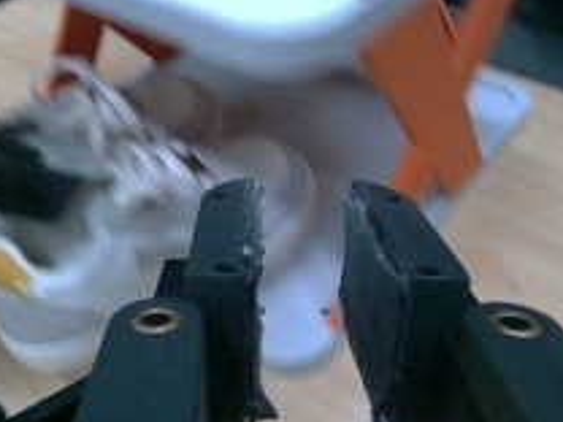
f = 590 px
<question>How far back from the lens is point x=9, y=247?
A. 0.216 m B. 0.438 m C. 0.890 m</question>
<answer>A. 0.216 m</answer>
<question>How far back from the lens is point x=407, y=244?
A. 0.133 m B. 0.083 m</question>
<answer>B. 0.083 m</answer>
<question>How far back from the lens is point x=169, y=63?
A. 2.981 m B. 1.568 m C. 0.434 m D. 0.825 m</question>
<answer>C. 0.434 m</answer>
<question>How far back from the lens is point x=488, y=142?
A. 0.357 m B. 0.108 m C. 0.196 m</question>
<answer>A. 0.357 m</answer>
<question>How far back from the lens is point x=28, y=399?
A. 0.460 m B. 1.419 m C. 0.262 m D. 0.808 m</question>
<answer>C. 0.262 m</answer>
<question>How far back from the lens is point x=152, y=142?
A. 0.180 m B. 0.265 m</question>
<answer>B. 0.265 m</answer>
